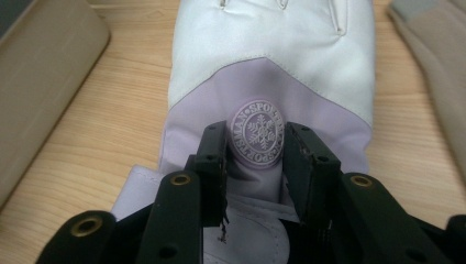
1. the round snowflake badge seen at (258, 132), width
In centimetres, please. Tell me briefly.
Around 2.2 cm across.
